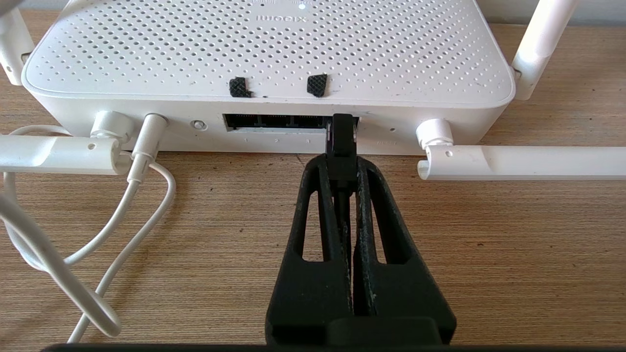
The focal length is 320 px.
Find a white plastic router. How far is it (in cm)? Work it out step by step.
Position in the image: (138, 57)
Edges: (28, 89), (533, 89)
Span in pixels = 533 − 28 = 505 px
Actual span ≈ 21.5 cm
Depth = focal length × actual span / span in pixels = 320 × 21.5 / 505 = 13.6 cm
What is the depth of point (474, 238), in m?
0.131
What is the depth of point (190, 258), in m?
0.122
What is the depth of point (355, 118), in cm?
12.9
